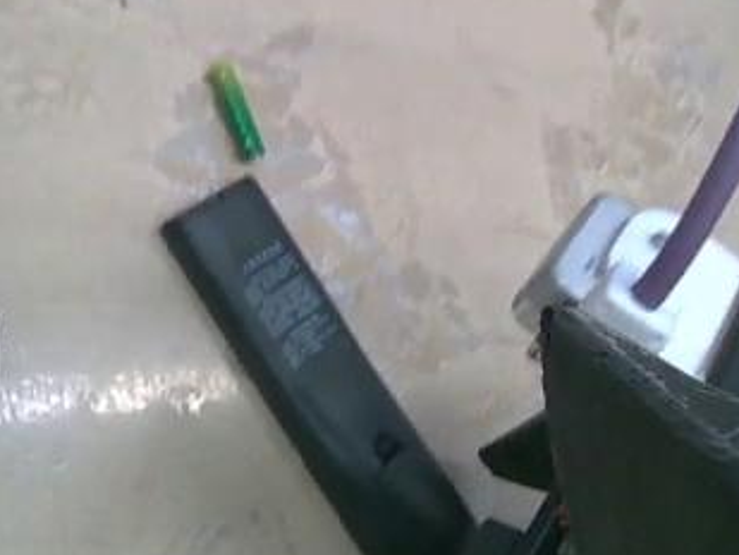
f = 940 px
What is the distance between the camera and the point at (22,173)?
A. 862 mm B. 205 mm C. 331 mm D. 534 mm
C. 331 mm
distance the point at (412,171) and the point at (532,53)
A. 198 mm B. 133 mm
B. 133 mm
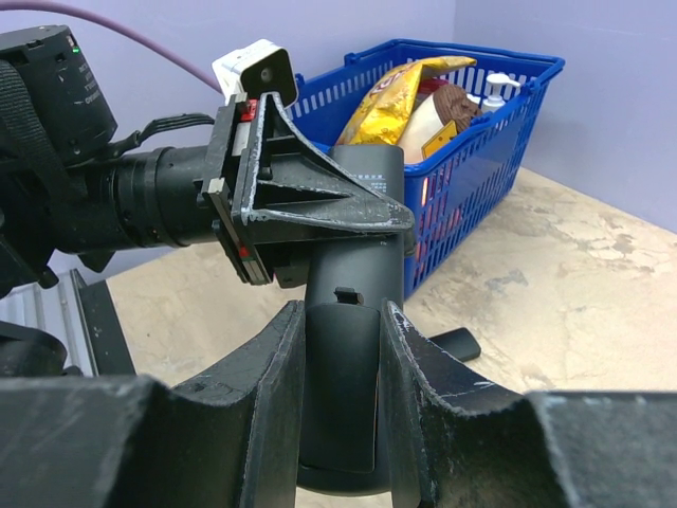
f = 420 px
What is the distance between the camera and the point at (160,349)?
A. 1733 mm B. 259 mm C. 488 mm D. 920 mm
C. 488 mm
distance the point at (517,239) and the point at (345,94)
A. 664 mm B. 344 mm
B. 344 mm
